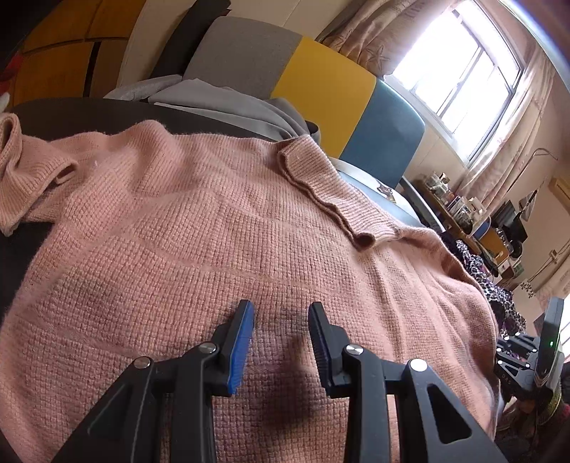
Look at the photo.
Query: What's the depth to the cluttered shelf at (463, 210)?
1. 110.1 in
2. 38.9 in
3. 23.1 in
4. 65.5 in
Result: 2
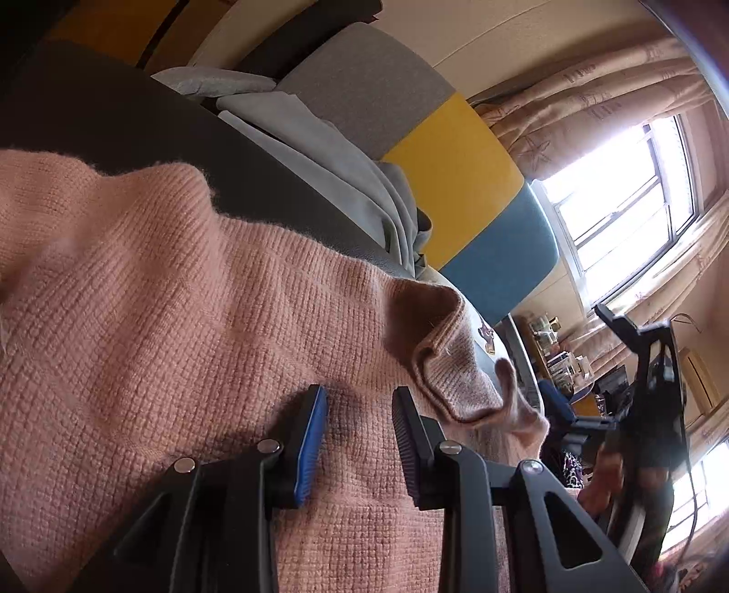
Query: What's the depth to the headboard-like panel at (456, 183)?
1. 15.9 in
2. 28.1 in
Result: 2
